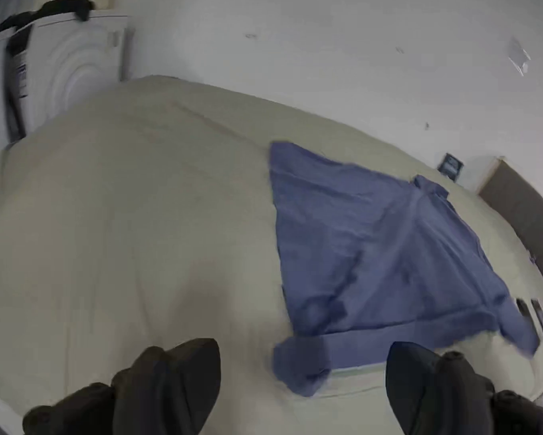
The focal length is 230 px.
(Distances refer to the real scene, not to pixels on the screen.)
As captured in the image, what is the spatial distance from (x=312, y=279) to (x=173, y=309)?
6.18 inches

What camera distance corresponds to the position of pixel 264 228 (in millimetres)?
299

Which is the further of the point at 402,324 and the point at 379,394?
the point at 402,324

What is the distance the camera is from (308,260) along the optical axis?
274mm

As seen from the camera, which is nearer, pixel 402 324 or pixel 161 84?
pixel 402 324

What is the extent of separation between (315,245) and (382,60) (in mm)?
1040

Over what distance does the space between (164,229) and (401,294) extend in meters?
0.325

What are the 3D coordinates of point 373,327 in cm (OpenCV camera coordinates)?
(11.6, 12.6, 22.0)

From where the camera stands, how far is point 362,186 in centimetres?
45.5

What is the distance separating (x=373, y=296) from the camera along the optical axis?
256 millimetres

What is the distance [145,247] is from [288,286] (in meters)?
0.168

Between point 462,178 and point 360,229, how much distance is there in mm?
1351

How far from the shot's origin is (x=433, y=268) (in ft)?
1.048

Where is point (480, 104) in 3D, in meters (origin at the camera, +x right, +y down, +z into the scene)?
(1.123, -0.704, 0.802)

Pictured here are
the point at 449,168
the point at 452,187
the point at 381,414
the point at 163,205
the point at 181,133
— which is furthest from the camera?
the point at 449,168

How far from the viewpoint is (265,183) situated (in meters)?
0.375

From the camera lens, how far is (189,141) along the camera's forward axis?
420mm

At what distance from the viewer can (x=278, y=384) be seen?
0.163m

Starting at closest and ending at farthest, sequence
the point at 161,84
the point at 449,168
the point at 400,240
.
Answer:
the point at 400,240 → the point at 161,84 → the point at 449,168

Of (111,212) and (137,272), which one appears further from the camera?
(111,212)

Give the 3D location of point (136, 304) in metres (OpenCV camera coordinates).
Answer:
(-0.133, 0.078, 0.185)

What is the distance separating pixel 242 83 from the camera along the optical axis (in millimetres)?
969

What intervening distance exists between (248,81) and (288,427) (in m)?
1.170
